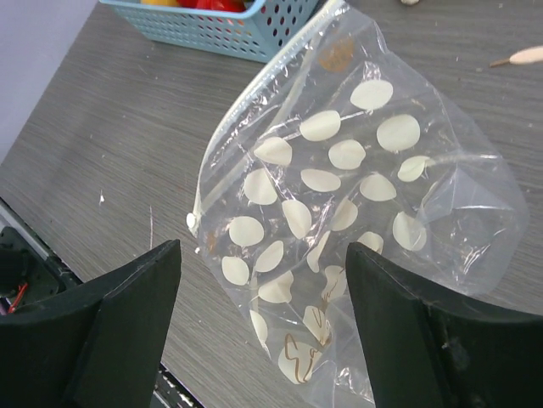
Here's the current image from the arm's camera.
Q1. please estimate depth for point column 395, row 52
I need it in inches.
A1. ~13 inches.

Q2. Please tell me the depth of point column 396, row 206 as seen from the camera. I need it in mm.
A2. ~247 millimetres.

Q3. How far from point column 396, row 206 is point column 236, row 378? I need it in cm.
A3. ~20 centimetres.

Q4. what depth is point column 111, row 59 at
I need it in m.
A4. ~0.55 metres.

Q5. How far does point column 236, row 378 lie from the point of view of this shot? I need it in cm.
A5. ~29 centimetres.

